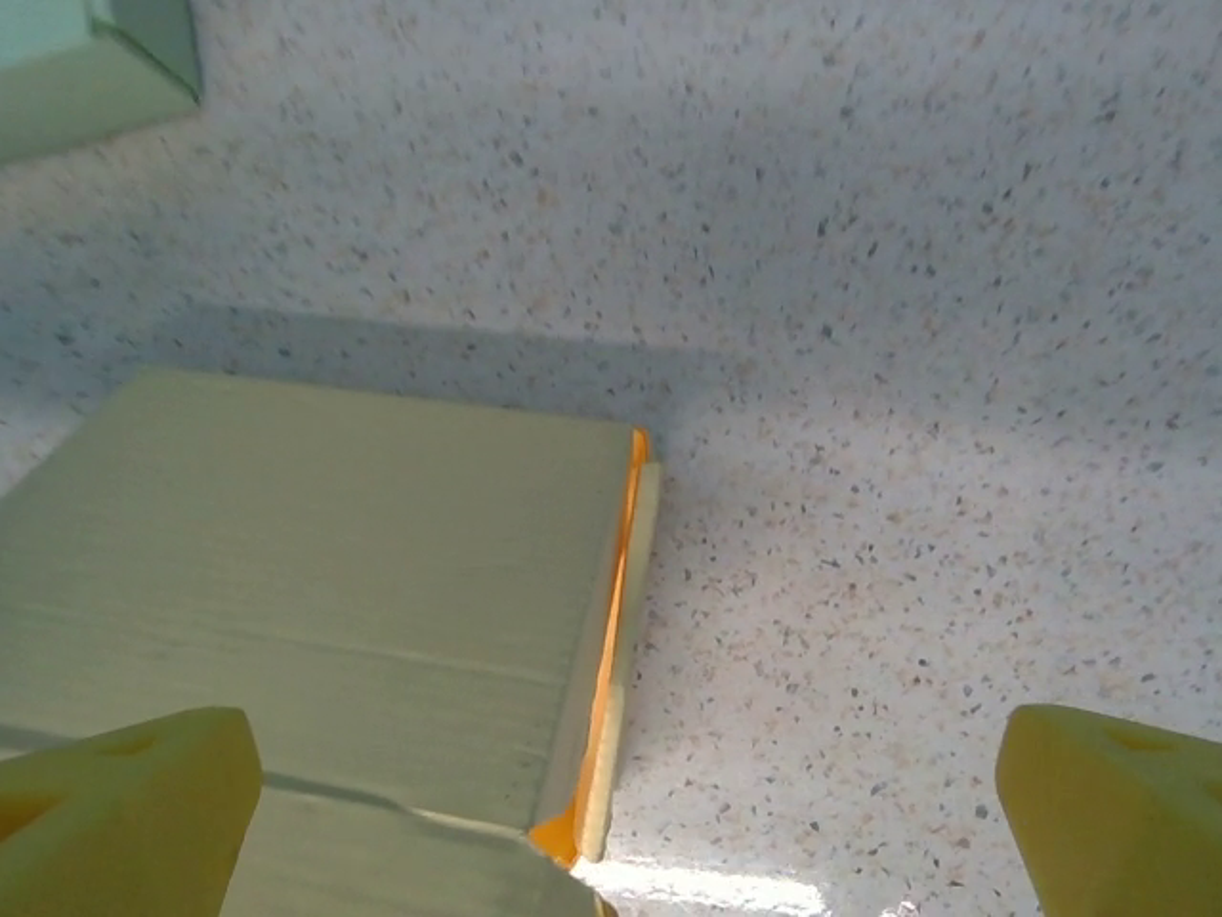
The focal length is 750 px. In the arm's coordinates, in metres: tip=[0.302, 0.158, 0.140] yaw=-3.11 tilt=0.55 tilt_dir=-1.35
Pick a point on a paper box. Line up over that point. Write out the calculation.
Paper box: at (396, 577)
Going straight down, the gripper lands at: (674, 619)
Offset right in the image ≈ -0.053 m
Offset up in the image ≈ 0.018 m
Image right, in the arm's axes = (cos(yaw), sin(yaw)) = (cos(-3.11), sin(-3.11)) = (-1.000, -0.032)
Image up, in the arm's axes = (-sin(yaw), cos(yaw)) = (0.032, -1.000)
Move = offset right × image right + offset up × image up = -0.053 × (-1.000, -0.032) + 0.018 × (0.032, -1.000) = (0.054, -0.016) m
New position = tip + move = (0.302, 0.158) + (0.054, -0.016) = (0.356, 0.142) m
Distance to move = √(0.054² + (-0.016)²) = 0.056 m
Lined up before the move (within 0.02 m)? 0.056 ≥ 0.02, so no
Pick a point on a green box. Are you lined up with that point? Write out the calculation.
Green box: at (90, 67)
Going straight down, the gripper lands at: (674, 619)
Offset right in the image ≈ -0.171 m
Offset up in the image ≈ 0.167 m
Image right, in the arm's axes = (cos(yaw), sin(yaw)) = (cos(-3.11), sin(-3.11)) = (-1.000, -0.032)
Image up, in the arm's axes = (-sin(yaw), cos(yaw)) = (0.032, -1.000)
Move = offset right × image right + offset up × image up = -0.171 × (-1.000, -0.032) + 0.167 × (0.032, -1.000) = (0.176, -0.162) m
New position = tip + move = (0.302, 0.158) + (0.176, -0.162) = (0.478, -0.004) m
Distance to move = √(0.176² + (-0.162)²) = 0.239 m
Lined up (within 0.02 m)? 0.239 ≥ 0.02, so no
